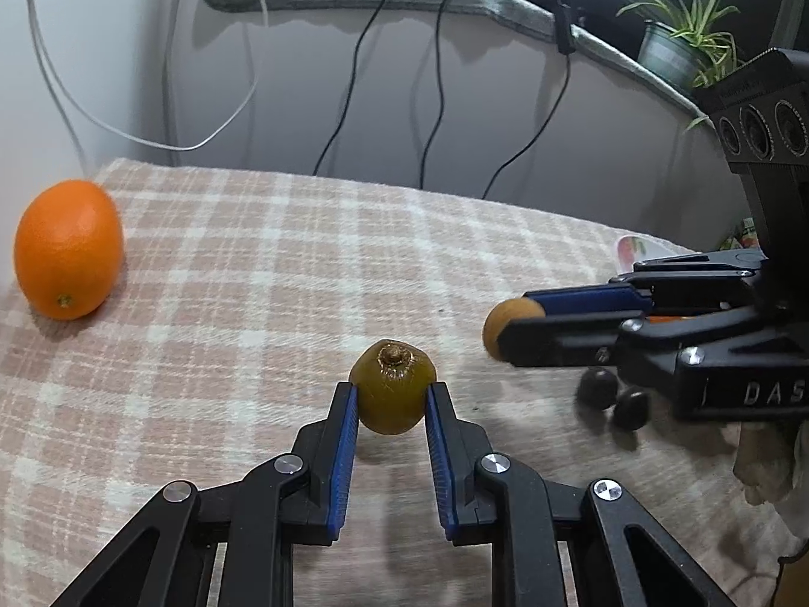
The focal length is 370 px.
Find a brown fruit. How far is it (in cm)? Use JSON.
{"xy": [393, 375], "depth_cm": 11.7}
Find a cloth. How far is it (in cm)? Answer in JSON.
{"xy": [256, 285], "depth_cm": 18.6}
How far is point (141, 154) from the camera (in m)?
0.32
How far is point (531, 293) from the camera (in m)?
0.15
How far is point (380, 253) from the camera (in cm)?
22.5
